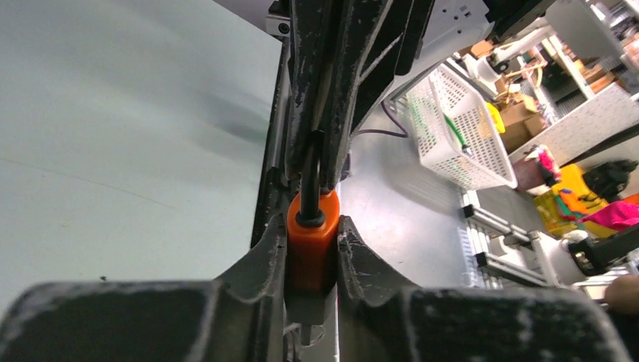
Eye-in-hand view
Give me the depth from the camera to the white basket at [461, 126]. 960 mm
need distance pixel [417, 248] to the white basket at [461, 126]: 500 mm
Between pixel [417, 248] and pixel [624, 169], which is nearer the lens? pixel [417, 248]
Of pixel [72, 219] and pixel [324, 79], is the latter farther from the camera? nope
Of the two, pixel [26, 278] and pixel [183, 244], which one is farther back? pixel [183, 244]
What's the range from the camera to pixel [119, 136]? 391 mm
